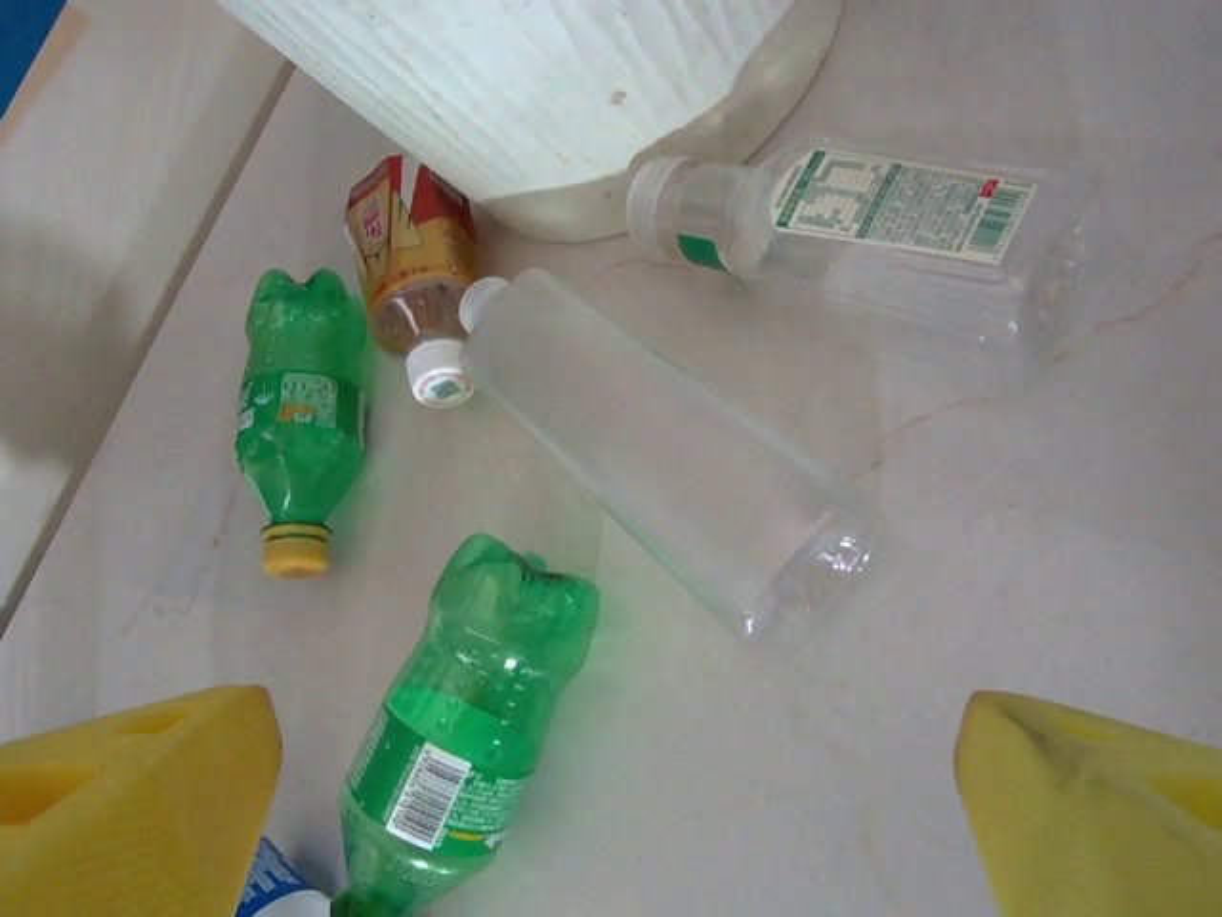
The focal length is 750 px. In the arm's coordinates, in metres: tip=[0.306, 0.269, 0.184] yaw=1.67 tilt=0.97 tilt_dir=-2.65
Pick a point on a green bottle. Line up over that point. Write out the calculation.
Green bottle: pixel (447, 755)
Spot straight below the gripper: (886, 755)
Gap right in the picture: about -0.131 m
Gap up in the picture: about 0.001 m
Picture right, in the arm's axes = (cos(yaw), sin(yaw)) = (cos(1.67), sin(1.67)) = (-0.099, 0.995)
Picture up, in the arm's axes = (-sin(yaw), cos(yaw)) = (-0.995, -0.099)
Move = gap right * picture right + gap up * picture up = -0.131 * (-0.099, 0.995) + 0.001 * (-0.995, -0.099) = (0.012, -0.130) m
Goal = tip + move = (0.306, 0.269) + (0.012, -0.130) = (0.318, 0.139) m
Length of the move = sqrt(0.012^2 + (-0.130)^2) = 0.131 m
Already lined up (within 0.02 m)? 0.131 >= 0.02, so no
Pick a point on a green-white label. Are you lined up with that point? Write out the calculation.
Green-white label: pixel (833, 195)
Spot straight below the gripper: (886, 755)
Gap right in the picture: about 0.018 m, after correcting for the viewing angle (in raw pixels, the point is left of the landing spot)
Gap up in the picture: about 0.163 m
Picture right, in the arm's axes = (cos(yaw), sin(yaw)) = (cos(1.67), sin(1.67)) = (-0.099, 0.995)
Picture up, in the arm's axes = (-sin(yaw), cos(yaw)) = (-0.995, -0.099)
Move = gap right * picture right + gap up * picture up = 0.018 * (-0.099, 0.995) + 0.163 * (-0.995, -0.099) = (-0.164, 0.002) m
Goal = tip + move = (0.306, 0.269) + (-0.164, 0.002) = (0.142, 0.271) m
Length of the move = sqrt((-0.164)^2 + 0.002^2) = 0.164 m
Lined up (within 0.02 m)? 0.164 >= 0.02, so no
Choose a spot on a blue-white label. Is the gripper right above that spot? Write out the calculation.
Blue-white label: pixel (273, 877)
Spot straight below the gripper: (886, 755)
Gap right in the picture: about -0.231 m
Gap up in the picture: about -0.043 m
Picture right, in the arm's axes = (cos(yaw), sin(yaw)) = (cos(1.67), sin(1.67)) = (-0.099, 0.995)
Picture up, in the arm's axes = (-sin(yaw), cos(yaw)) = (-0.995, -0.099)
Move = gap right * picture right + gap up * picture up = -0.231 * (-0.099, 0.995) + (-0.043) * (-0.995, -0.099) = (0.066, -0.226) m
Goal = tip + move = (0.306, 0.269) + (0.066, -0.226) = (0.372, 0.043) m
Length of the move = sqrt(0.066^2 + (-0.226)^2) = 0.235 m
Lined up (within 0.02 m)? 0.235 >= 0.02, so no
